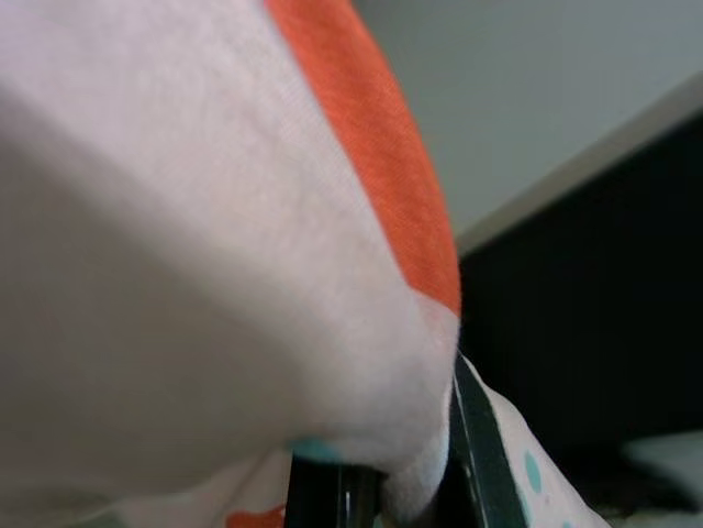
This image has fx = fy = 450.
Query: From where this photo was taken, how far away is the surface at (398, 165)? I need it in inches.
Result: Roughly 2.5 in
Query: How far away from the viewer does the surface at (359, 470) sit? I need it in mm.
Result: Roughly 62 mm
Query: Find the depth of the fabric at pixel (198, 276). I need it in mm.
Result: Roughly 65 mm
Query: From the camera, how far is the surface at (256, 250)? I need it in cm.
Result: Roughly 6.2 cm
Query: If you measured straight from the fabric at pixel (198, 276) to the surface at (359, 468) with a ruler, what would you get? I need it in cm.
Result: Roughly 3.6 cm
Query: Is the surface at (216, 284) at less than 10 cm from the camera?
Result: Yes
